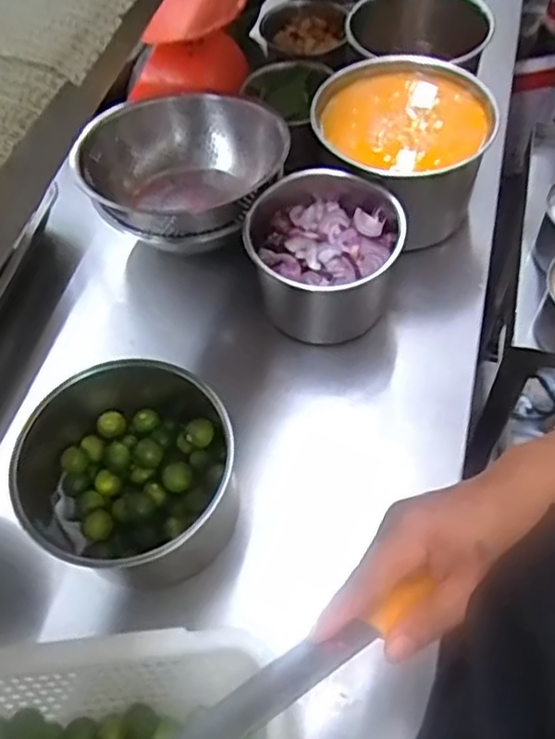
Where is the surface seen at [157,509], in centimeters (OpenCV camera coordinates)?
(-10.5, 12.3, 57.3)

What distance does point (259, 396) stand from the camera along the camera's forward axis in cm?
65.5

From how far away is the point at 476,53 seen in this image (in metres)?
0.82

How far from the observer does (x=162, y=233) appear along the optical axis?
27.31 inches

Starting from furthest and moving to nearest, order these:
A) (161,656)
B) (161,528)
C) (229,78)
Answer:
(229,78) → (161,528) → (161,656)

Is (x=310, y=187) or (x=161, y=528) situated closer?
(x=161, y=528)

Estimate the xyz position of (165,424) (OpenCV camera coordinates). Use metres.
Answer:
(-0.107, 0.053, 0.628)

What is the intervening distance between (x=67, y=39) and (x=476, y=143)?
0.49 m

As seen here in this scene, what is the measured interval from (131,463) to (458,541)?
1.093 feet

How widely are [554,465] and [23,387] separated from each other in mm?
559

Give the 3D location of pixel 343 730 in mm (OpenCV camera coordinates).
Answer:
(53, 287, 512)

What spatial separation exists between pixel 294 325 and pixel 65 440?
0.841 feet

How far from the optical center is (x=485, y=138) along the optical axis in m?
0.68

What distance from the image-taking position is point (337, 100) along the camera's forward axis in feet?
2.42

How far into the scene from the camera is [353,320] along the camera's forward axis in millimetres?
702

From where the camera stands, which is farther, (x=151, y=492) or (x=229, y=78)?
(x=229, y=78)

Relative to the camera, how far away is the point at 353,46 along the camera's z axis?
2.653ft

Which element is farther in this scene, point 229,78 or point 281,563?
point 229,78

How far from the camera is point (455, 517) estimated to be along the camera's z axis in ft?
1.17

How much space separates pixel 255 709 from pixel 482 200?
0.68 m

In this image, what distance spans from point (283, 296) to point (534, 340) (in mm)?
305

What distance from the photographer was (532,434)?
1250mm

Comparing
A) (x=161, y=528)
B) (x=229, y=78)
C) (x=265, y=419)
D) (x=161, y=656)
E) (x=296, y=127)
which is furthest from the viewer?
(x=229, y=78)
